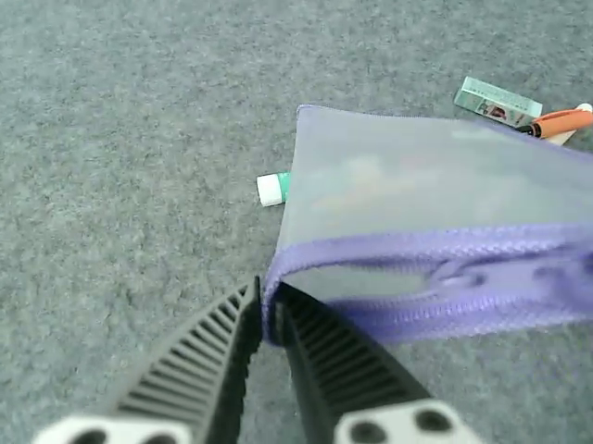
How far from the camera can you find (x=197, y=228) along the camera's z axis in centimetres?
27.0

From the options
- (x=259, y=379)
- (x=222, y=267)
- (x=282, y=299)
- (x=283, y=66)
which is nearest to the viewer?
(x=282, y=299)

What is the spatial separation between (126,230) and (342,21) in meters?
0.251

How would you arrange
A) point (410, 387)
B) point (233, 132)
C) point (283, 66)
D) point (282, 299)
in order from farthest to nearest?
point (283, 66)
point (233, 132)
point (282, 299)
point (410, 387)

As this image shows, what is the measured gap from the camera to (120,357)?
233mm

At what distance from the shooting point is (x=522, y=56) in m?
0.350

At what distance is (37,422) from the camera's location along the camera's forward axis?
21.6 centimetres

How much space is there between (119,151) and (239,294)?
0.709 ft

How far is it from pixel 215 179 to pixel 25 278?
0.421ft

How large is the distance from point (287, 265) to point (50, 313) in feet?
0.645

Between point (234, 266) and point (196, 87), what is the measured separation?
152 millimetres

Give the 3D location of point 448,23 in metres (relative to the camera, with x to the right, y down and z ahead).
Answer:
(0.134, -0.173, 0.365)

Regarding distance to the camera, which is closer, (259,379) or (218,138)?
(259,379)

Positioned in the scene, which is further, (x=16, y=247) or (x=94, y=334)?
(x=16, y=247)

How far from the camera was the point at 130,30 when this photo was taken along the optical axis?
34.9cm

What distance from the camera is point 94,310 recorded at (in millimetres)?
243

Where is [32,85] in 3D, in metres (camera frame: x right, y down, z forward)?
(-0.199, -0.104, 0.319)

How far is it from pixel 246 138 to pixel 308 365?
9.19 inches

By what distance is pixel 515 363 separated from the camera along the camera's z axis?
0.782 ft

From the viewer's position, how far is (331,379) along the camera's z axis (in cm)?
8.7

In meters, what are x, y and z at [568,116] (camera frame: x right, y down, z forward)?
(0.194, -0.075, 0.297)

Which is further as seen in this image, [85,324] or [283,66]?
[283,66]

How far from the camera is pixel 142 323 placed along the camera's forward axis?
0.791ft
